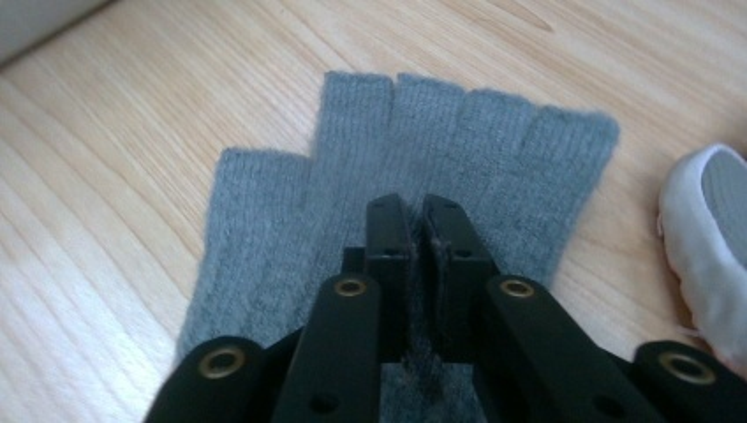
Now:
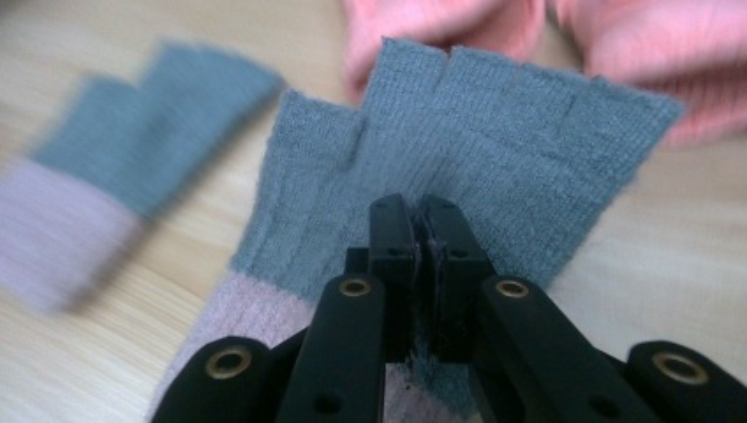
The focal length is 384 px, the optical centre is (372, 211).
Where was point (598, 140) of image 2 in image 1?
moved
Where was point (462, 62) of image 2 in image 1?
moved
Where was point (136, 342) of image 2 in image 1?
out of view
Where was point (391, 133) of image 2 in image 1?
moved
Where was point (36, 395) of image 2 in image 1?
out of view
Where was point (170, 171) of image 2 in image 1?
out of view
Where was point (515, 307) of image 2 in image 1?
on the gripper
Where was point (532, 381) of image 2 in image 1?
on the gripper
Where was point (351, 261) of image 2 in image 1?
on the gripper
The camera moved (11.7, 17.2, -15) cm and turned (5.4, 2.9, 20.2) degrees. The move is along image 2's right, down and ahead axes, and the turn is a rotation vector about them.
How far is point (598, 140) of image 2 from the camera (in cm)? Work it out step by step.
In image 1: it moved, so can't triangulate
Estimated depth ≈ 10.0 cm
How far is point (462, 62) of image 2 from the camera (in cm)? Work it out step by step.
In image 1: it moved, so can't triangulate
Estimated depth ≈ 12.9 cm
